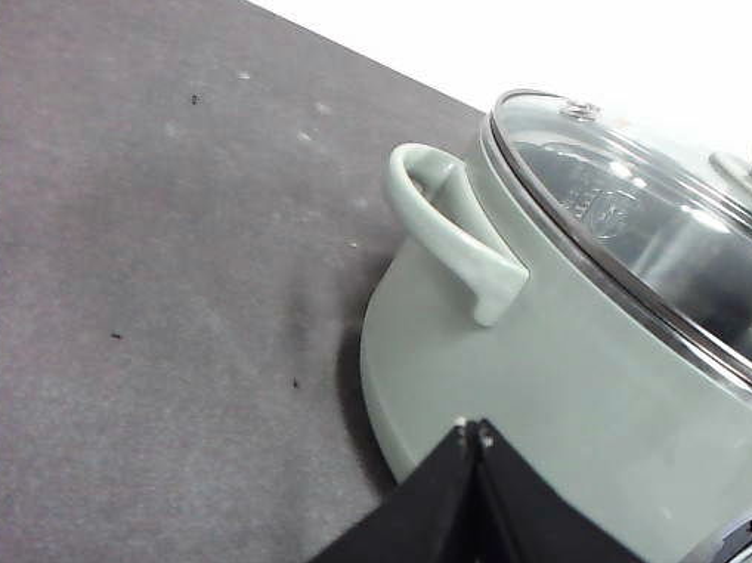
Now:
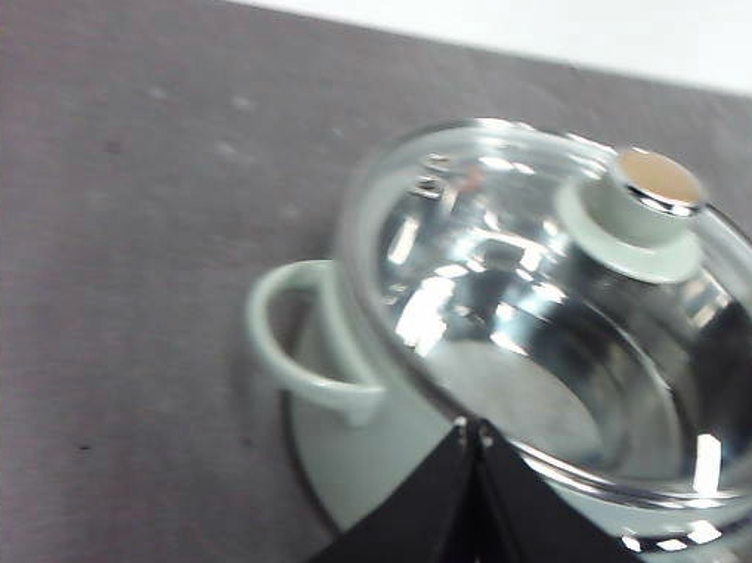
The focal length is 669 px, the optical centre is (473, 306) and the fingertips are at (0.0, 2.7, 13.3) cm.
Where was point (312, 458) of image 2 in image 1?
[388, 389]
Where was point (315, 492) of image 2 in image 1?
[376, 436]
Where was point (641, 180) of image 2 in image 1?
out of view
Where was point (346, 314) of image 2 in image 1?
[486, 197]
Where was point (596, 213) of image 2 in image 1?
out of view
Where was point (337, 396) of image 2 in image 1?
[478, 263]
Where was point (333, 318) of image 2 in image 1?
[469, 199]
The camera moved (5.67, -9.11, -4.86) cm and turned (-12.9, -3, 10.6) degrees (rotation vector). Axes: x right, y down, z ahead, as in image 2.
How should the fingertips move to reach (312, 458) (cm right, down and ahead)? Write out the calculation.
Match in image 1: (388, 389)
Lens distortion: small
With the camera's turn undone = (388, 389) rotated by (12.9, 3, -10.6) degrees = (426, 249)
Disparity in y = 249 − 458 = -209 px
Pixels from centre = 249 − 306 = -57 px
Depth = (focal length × move down − pixels from centre × move ahead) / disparity = (669 × (-9.11) − (-57) × (-4.86)) / (-209) = (-6094.59 − 277.02) / (-209) = -6371.61 / (-209) = 30.5 cm
Right of the camera = (x − centre x) × depth / focal length = (312 − 473) × 30.5 / 669 = -7.3 cm
Down from the camera = (y − centre y) × depth / focal length = (458 − 306) × 30.5 / 669 = 6.9 cm
From the fingertips = (right, down, depth) − fingertips = (-7.3, 6.9, 30.5) − (0.0, 2.7, 13.3) = (-7.3, 4.2, 17.2) cm
Between the fingers? no
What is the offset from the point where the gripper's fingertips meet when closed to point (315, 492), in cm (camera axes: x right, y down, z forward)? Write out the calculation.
Match in image 1: (376, 436)
Lens distortion: small
With the camera's turn undone = (376, 436) rotated by (12.9, 3, -10.6) degrees = (424, 296)
Disparity in y = 296 − 492 = -196 px
Pixels from centre = 296 − 306 = -10 px
Depth = (focal length × move down − pixels from centre × move ahead) / disparity = (669 × (-9.11) − (-10) × (-4.86)) / (-196) = (-6094.59 − 48.6) / (-196) = -6143.19 / (-196) = 31.3 cm
Right of the camera = (x − centre x) × depth / focal length = (315 − 473) × 31.3 / 669 = -7.4 cm
Down from the camera = (y − centre y) × depth / focal length = (492 − 306) × 31.3 / 669 = 8.7 cm
From the fingertips = (right, down, depth) − fingertips = (-7.4, 8.7, 31.3) − (0.0, 2.7, 13.3) = (-7.4, 6.0, 18.0) cm
Between the fingers? no
